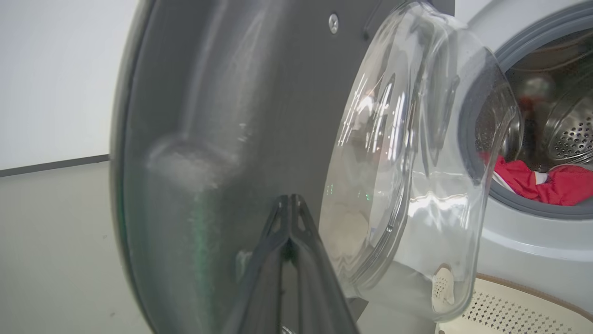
How far back from the spot at pixel x=514, y=48 is the spot at pixel x=537, y=67 along the optical axis?
Answer:
The spot at pixel x=537, y=67 is 218 mm farther back.
How far back from the spot at pixel x=519, y=26 is the spot at pixel x=501, y=210 along the optical axis?
Answer:
The spot at pixel x=501, y=210 is 122 mm farther back.
How far back from the spot at pixel x=463, y=14 is the spot at pixel x=490, y=316 along the optical axis?
Answer:
The spot at pixel x=490, y=316 is 169 mm farther back.
Tell me the distance from the camera to the spot at pixel x=547, y=112.
Answer:
I'd say 560 mm.
How long would a straight line from the spot at pixel x=537, y=67 to the spot at pixel x=519, y=26 be?
Answer:
About 372 mm, straight-line.
